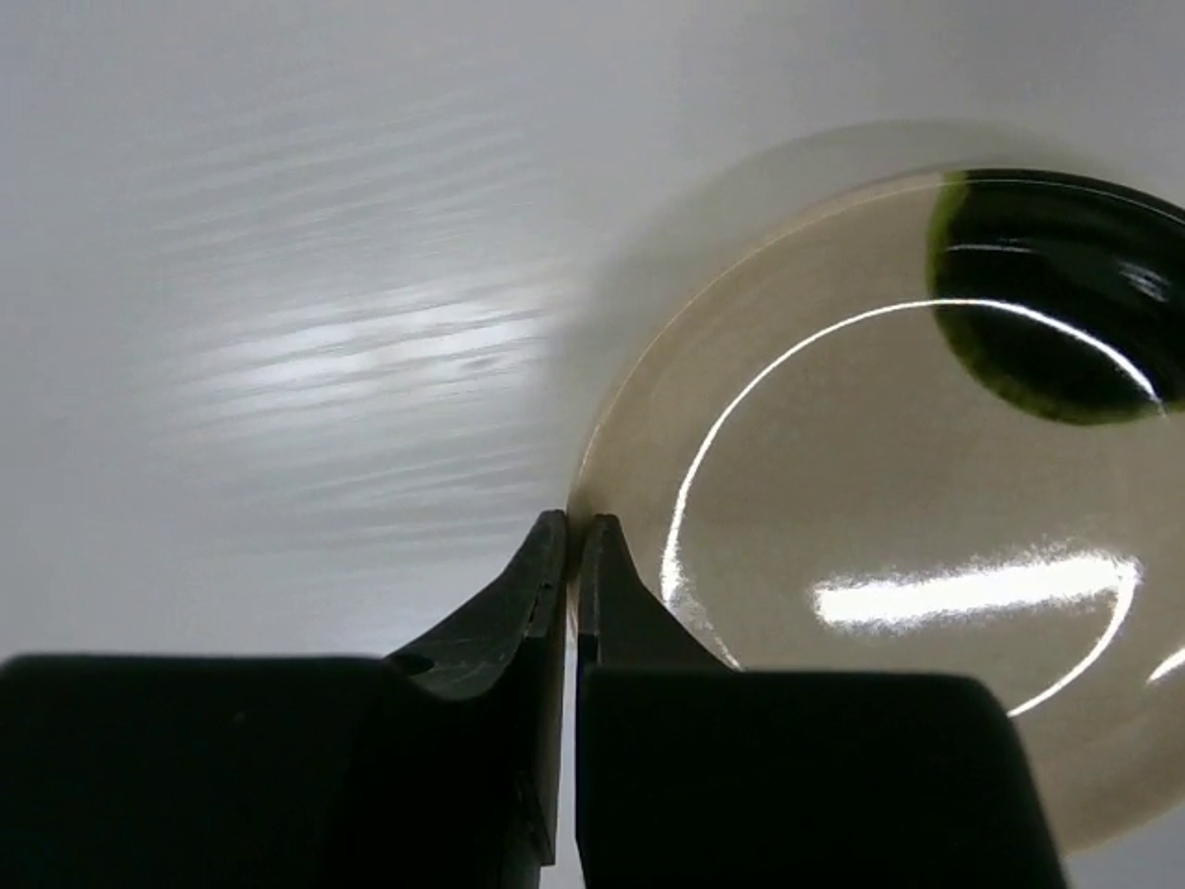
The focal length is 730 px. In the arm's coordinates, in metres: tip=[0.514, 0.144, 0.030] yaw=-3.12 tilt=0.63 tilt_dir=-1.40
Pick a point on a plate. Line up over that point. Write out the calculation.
Plate: at (895, 452)
Spot straight below the gripper: (586, 517)
Gap right in the picture ≈ 0.062 m
Gap up in the picture ≈ 0.017 m
Picture right, in the arm's axes = (cos(yaw), sin(yaw)) = (cos(-3.12), sin(-3.12)) = (-1.000, -0.022)
Picture up, in the arm's axes = (-sin(yaw), cos(yaw)) = (0.022, -1.000)
Move = gap right × picture right + gap up × picture up = 0.062 × (-1.000, -0.022) + 0.017 × (0.022, -1.000) = (-0.062, -0.018) m
New position = tip + move = (0.514, 0.144) + (-0.062, -0.018) = (0.452, 0.126) m
Distance to move = √((-0.062)² + (-0.018)²) = 0.065 m
Already lined up (within 0.02 m)? 0.065 ≥ 0.02, so no
